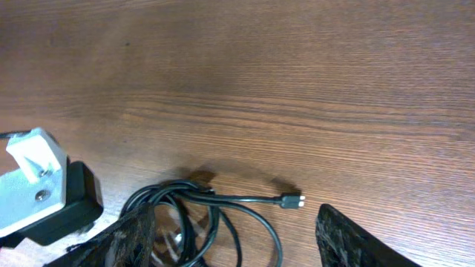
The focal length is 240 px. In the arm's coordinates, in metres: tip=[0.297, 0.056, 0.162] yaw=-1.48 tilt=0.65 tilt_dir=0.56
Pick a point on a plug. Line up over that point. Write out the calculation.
Plug: at (292, 199)
Spot straight below the gripper: (289, 186)
Offset right in the picture ≈ 0.004 m
Offset up in the picture ≈ -0.011 m
Picture right, in the arm's axes = (cos(yaw), sin(yaw)) = (cos(-1.48), sin(-1.48)) = (0.091, -0.996)
Picture up, in the arm's axes = (-sin(yaw), cos(yaw)) = (0.996, 0.091)
Move = offset right × picture right + offset up × picture up = 0.004 × (0.091, -0.996) + (-0.011) × (0.996, 0.091) = (-0.011, -0.005) m
Goal = tip + move = (0.297, 0.056) + (-0.011, -0.005) = (0.286, 0.051) m
Length of the move = √((-0.011)² + (-0.005)²) = 0.012 m
Lined up already (within 0.02 m)? 0.012 < 0.02, so yes
